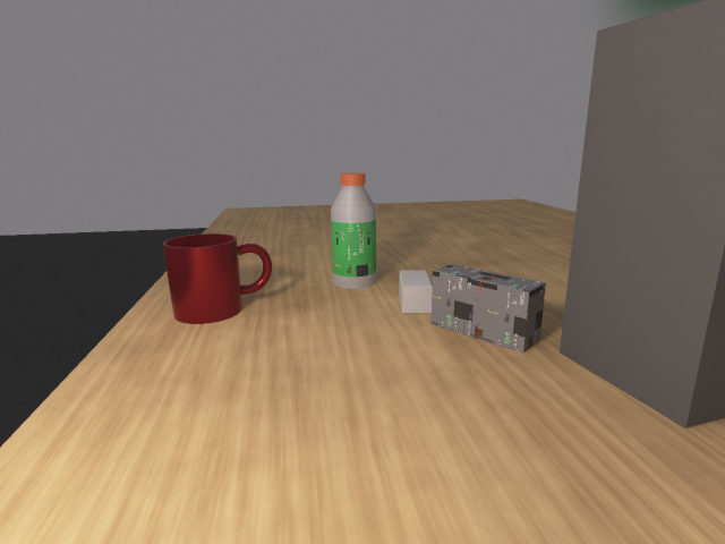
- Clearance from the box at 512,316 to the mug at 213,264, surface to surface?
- 17.8 centimetres
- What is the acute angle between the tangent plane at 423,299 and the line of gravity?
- 0 degrees
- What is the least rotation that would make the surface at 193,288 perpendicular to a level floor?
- 1 degree
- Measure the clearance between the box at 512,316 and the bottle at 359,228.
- 12.7 centimetres
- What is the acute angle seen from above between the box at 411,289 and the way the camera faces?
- 1 degree
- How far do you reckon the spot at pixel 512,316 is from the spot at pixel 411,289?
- 11.5 centimetres
